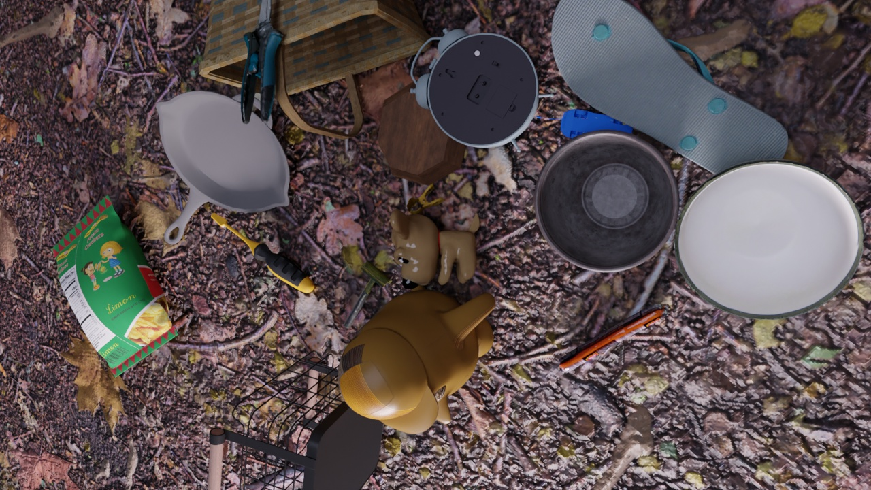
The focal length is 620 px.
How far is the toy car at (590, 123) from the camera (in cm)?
69.0
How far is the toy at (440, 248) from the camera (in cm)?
76.1
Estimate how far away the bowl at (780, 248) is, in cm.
59.7
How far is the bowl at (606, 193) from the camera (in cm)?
66.3
